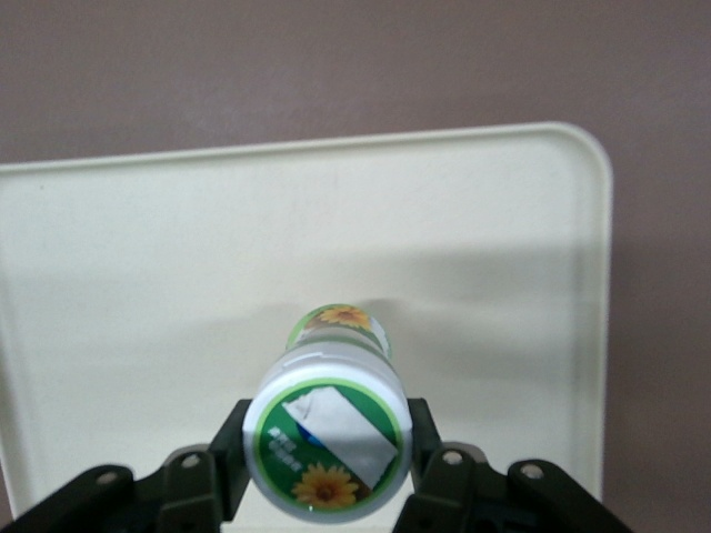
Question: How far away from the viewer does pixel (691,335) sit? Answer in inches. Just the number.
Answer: 9.9

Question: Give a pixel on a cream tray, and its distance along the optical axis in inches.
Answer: (133,254), 10.3 inches

